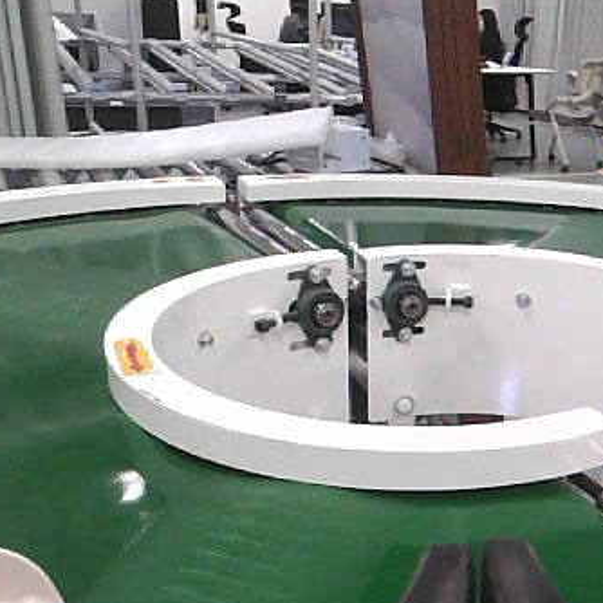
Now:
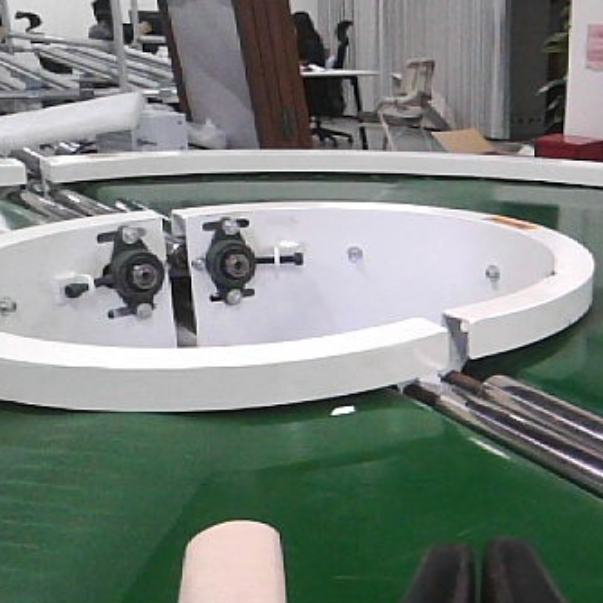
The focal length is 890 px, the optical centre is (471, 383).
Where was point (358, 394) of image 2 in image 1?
[527, 484]
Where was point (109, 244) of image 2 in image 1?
[297, 282]
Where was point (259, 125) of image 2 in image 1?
[438, 147]
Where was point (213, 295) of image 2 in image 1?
[386, 331]
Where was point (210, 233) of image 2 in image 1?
[388, 274]
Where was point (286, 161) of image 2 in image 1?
[461, 188]
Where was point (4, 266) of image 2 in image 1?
[204, 304]
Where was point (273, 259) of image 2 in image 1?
[445, 300]
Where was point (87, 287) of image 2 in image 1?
[275, 323]
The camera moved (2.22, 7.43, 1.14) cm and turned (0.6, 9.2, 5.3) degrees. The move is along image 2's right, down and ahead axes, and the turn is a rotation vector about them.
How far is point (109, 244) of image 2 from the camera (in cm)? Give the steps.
Match in image 1: (297, 282)
Lens distortion: small
Corrected for the turn = (297, 282) rotated by (-0.6, -9.2, -5.3) degrees = (134, 311)
Parallax in y = 311 - 244 = 67 px
Pixels from centre = 311 - 383 = -72 px
Depth = (focal length × move down - pixels from centre × move ahead) / parallax = (890 × 7.43 - (-72) × 1.14) / 67 = (6612.7 - (-82.08)) / 67 = 6694.78 / 67 = 99.9 cm
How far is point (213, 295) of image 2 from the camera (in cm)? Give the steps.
Match in image 1: (386, 331)
Lens distortion: small
Corrected for the turn = (386, 331) rotated by (-0.6, -9.2, -5.3) degrees = (234, 354)
Parallax in y = 354 - 295 = 59 px
Pixels from centre = 354 - 383 = -29 px
Depth = (focal length × move down - pixels from centre × move ahead) / parallax = (890 × 7.43 - (-29) × 1.14) / 59 = (6612.7 - (-33.06)) / 59 = 6645.76 / 59 = 112.6 cm
